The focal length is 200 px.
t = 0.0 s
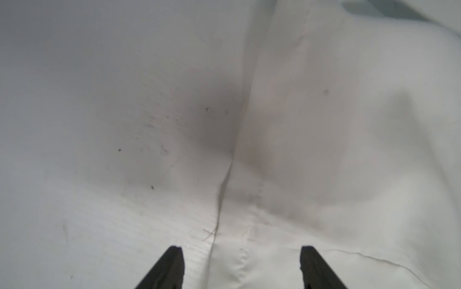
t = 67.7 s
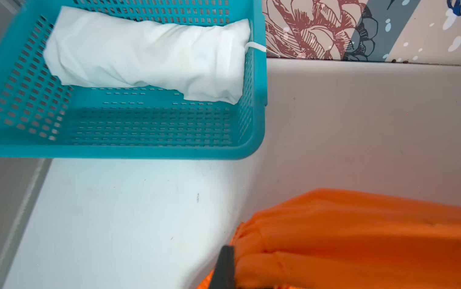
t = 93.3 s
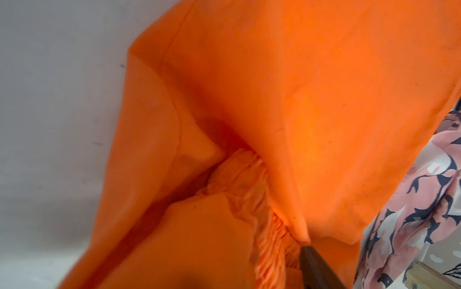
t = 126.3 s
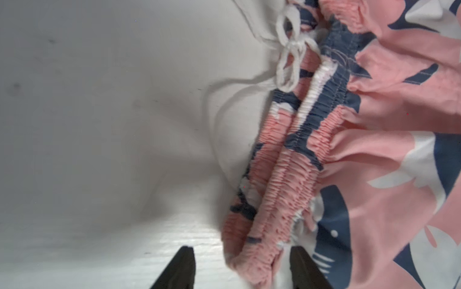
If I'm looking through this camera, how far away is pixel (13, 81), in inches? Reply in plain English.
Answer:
Maybe 3 inches.
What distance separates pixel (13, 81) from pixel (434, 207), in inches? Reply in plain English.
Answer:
It comes to 9 inches.
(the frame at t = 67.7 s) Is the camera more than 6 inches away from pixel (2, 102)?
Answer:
yes
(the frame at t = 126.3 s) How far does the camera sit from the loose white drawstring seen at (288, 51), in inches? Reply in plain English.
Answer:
5 inches, roughly.
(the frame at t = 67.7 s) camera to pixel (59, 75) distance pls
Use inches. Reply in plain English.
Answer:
Close to 13 inches.
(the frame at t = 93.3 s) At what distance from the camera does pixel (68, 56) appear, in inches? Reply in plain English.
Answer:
The camera is 3 inches from pixel (68, 56).
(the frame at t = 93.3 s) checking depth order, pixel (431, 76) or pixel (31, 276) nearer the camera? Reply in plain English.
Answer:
Closer: pixel (31, 276)
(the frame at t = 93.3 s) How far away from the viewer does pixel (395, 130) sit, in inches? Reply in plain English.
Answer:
It's 9 inches away.
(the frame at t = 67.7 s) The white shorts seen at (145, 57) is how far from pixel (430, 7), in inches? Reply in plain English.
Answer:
That's roughly 18 inches.
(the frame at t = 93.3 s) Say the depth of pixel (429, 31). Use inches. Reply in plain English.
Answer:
It's 8 inches away.
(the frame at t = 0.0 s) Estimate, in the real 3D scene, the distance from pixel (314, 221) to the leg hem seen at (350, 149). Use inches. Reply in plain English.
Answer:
About 2 inches, straight-line.
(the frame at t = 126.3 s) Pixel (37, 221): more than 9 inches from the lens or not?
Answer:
no
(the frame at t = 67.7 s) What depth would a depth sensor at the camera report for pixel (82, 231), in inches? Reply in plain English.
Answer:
Roughly 12 inches from the viewpoint.
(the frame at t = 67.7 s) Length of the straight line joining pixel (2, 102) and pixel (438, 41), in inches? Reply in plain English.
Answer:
About 27 inches.
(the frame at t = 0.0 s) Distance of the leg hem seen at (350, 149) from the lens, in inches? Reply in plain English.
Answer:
5 inches, roughly.
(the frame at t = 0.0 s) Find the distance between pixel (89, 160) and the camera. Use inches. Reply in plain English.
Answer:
I'd say 5 inches.
